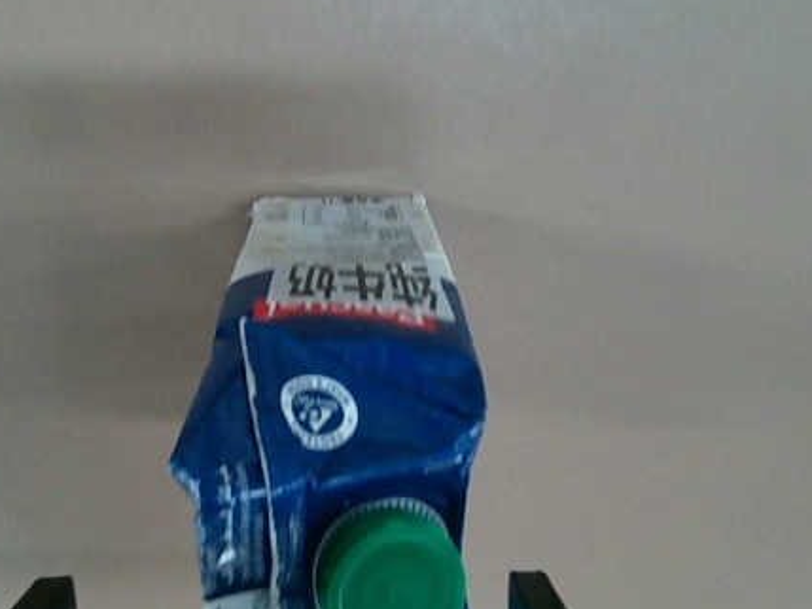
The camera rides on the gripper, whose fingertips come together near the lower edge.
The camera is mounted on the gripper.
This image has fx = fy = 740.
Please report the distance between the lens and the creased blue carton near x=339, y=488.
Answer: I'd estimate 14.4 cm.
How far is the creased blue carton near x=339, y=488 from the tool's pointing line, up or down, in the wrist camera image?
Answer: Roughly 2.9 cm up.
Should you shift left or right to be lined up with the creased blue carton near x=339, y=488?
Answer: Going by the photo, right.
